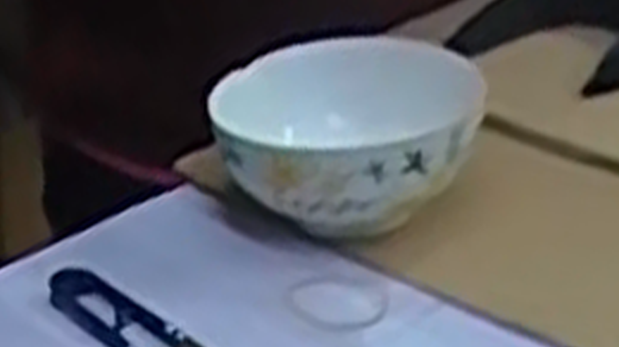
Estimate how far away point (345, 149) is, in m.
0.695
